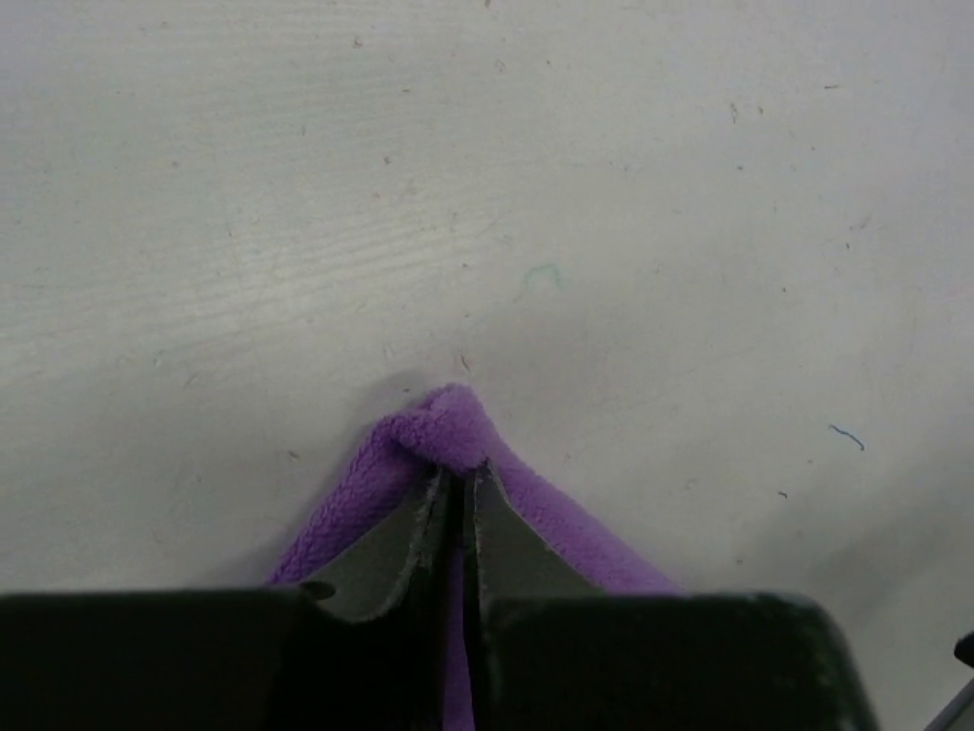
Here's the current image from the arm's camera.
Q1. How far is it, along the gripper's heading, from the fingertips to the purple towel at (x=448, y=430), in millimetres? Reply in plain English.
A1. Along where the gripper points, the separation between its tips and the purple towel is 6mm.

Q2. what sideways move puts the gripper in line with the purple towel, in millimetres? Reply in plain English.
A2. The lateral offset of the purple towel from the gripper fingertips is 4mm left.

